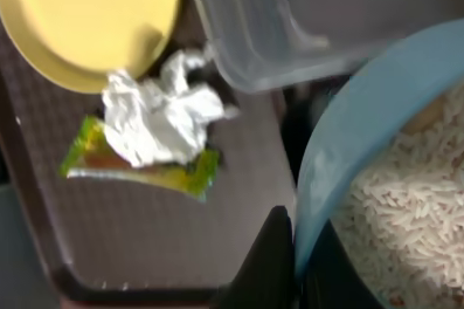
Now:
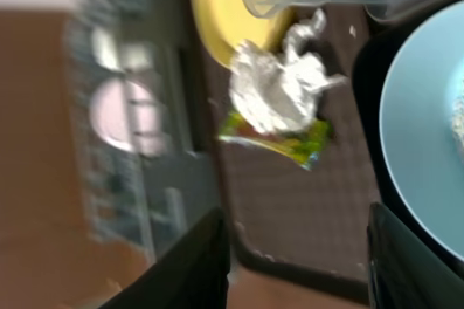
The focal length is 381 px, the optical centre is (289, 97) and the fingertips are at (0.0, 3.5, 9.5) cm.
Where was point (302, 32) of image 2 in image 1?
[192, 62]
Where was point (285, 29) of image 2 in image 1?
[165, 54]
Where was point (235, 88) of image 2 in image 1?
[109, 121]
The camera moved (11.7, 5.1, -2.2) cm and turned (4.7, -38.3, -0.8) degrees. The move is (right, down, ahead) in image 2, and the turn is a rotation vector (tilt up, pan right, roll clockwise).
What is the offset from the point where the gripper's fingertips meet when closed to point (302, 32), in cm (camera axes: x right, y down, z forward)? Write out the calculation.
Same point in image 1: (192, 62)
Lens distortion: small
Corrected for the turn = (192, 62) rotated by (-4.7, 38.3, 0.8) degrees = (459, 94)
Disparity in x = 459 - 302 = 157 px
Pixels from centre = 459 - 289 = 170 px
Depth = (focal length * move right - pixels from centre * move ahead) / disparity = (381 * 11.7 - 170 * (-2.2)) / 157 = (4457.7 - (-374)) / 157 = 4831.7 / 157 = 30.8 cm
Right of the camera = (x - centre x) * depth / focal length = (302 - 289) * 30.8 / 381 = 1.1 cm
Down from the camera = (y - centre y) * depth / focal length = (32 - 97) * 30.8 / 381 = -5.3 cm
Offset = (right, down, depth) - fingertips = (1.1, -5.3, 30.8) - (0.0, 3.5, 9.5) = (1.1, -8.8, 21.3) cm
Is that point where the fingertips would close? no
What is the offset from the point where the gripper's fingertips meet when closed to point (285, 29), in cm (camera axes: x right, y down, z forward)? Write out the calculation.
Same point in image 1: (165, 54)
Lens distortion: small
Corrected for the turn = (165, 54) rotated by (-4.7, 38.3, 0.8) degrees = (430, 86)
Disparity in x = 430 - 285 = 145 px
Pixels from centre = 430 - 289 = 141 px
Depth = (focal length * move right - pixels from centre * move ahead) / disparity = (381 * 11.7 - 141 * (-2.2)) / 145 = (4457.7 - (-310.2)) / 145 = 4767.9 / 145 = 32.9 cm
Right of the camera = (x - centre x) * depth / focal length = (285 - 289) * 32.9 / 381 = -0.3 cm
Down from the camera = (y - centre y) * depth / focal length = (29 - 97) * 32.9 / 381 = -5.9 cm
Offset = (right, down, depth) - fingertips = (-0.3, -5.9, 32.9) - (0.0, 3.5, 9.5) = (-0.3, -9.4, 23.4) cm
Is that point where the fingertips would close? no
